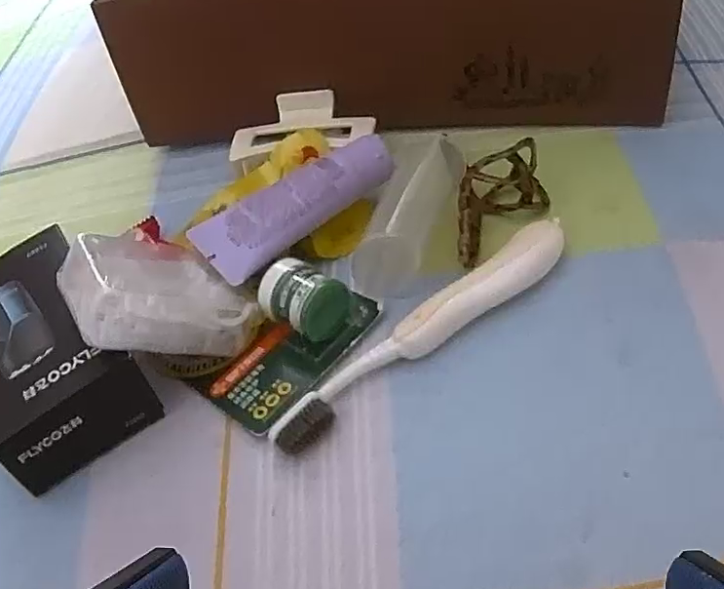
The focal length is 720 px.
- Which of pixel (x=400, y=19) and pixel (x=113, y=280) is at the greater distance from the camera?
A: pixel (x=400, y=19) B: pixel (x=113, y=280)
- A: pixel (x=400, y=19)
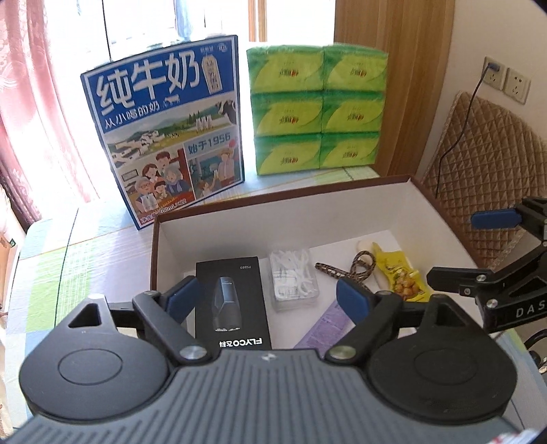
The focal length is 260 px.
- Which of pixel (x=308, y=181) and pixel (x=302, y=224) is at the greater distance from the camera?
A: pixel (x=308, y=181) B: pixel (x=302, y=224)
- A: pixel (x=308, y=181)
